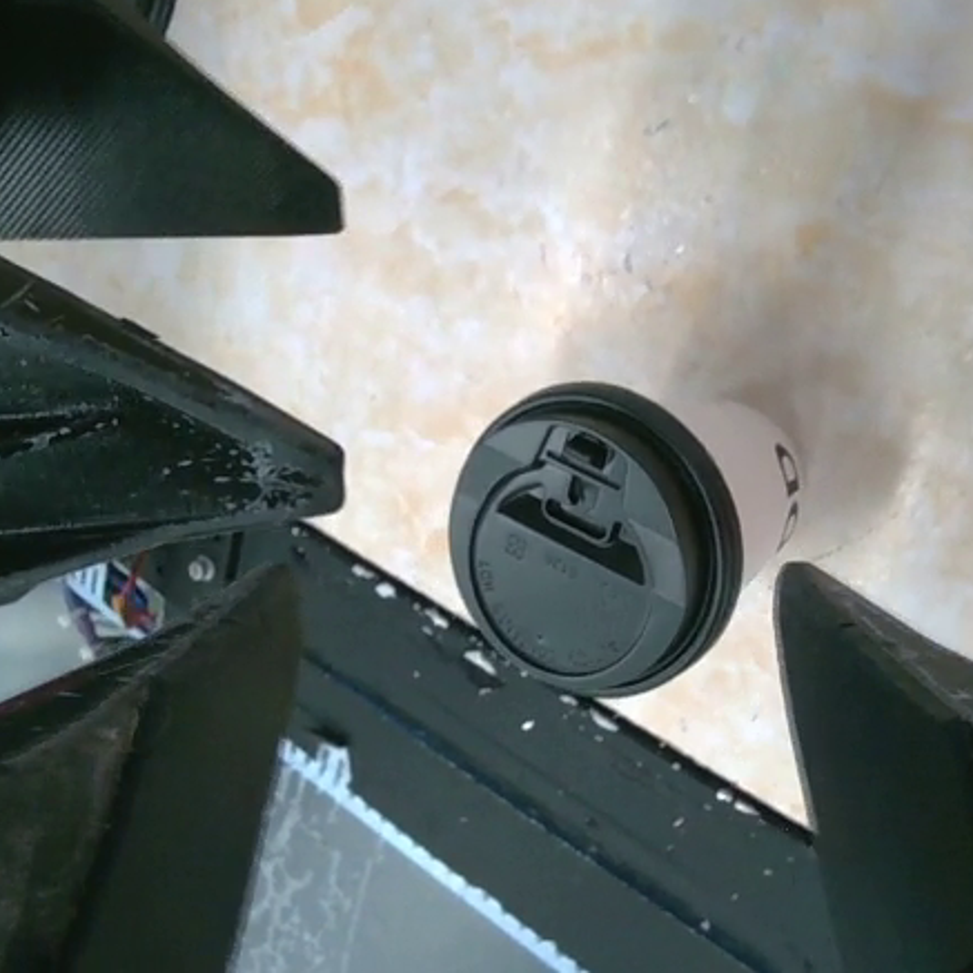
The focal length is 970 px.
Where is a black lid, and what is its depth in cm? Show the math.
Pixel: (593, 506)
Endpoints: (485, 433), (703, 650)
Apparent size = √((703 - 485)² + (650 - 433)²) = 308 px
True size ≈ 8.4 cm
Distance = focal length · true size / apparent size = 970 · 8.4 / 308 = 26.5 cm
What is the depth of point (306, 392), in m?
0.478
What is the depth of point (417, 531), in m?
0.452
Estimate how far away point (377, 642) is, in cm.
47.3
